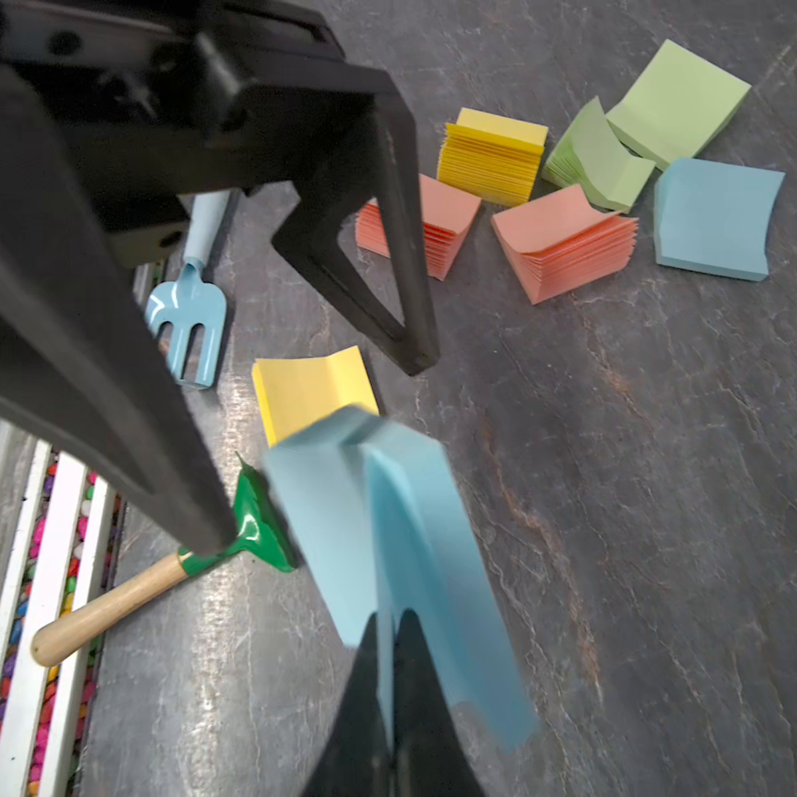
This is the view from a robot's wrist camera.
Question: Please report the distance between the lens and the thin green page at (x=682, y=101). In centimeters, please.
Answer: 36.3 cm

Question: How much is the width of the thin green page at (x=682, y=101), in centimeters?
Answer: 7.8 cm

